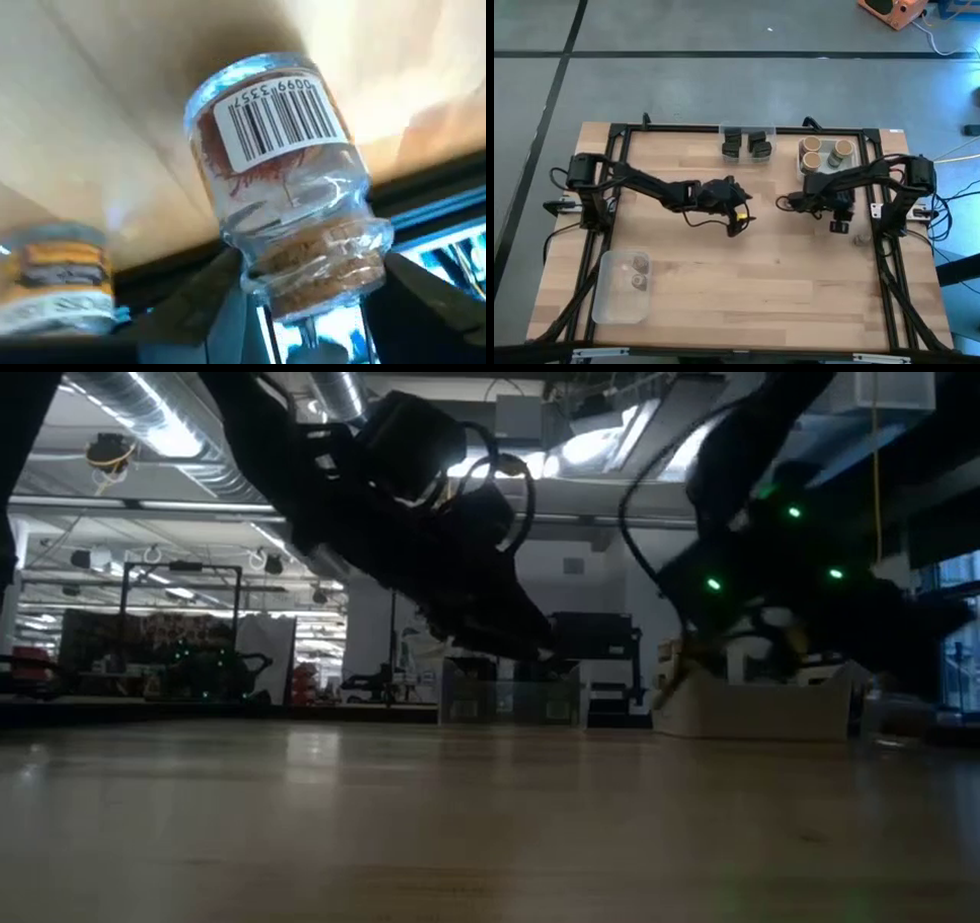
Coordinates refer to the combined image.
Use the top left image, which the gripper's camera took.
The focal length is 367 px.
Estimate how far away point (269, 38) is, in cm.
9.5
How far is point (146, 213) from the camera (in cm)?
14.5
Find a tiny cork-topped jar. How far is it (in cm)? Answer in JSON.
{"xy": [287, 180], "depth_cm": 8.0}
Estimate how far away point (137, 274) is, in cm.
18.1
